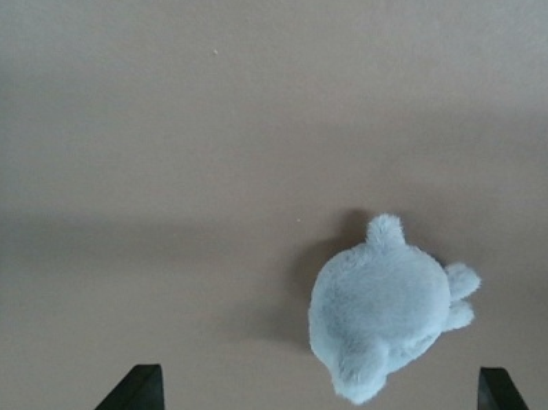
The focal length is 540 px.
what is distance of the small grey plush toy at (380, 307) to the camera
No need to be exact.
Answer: From where the picture was taken, the small grey plush toy at (380, 307) is about 30 cm away.
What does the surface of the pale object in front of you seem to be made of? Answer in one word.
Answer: Plush
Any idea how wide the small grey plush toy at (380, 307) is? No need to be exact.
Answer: The small grey plush toy at (380, 307) is approximately 9 cm in width.
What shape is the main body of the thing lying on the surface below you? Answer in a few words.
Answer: Rounded, with small stubby protrusions
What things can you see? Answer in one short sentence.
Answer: I can see a pale blue-grey fuzzy toy on a plain brownish surface, and the two dark tips of my gripper.
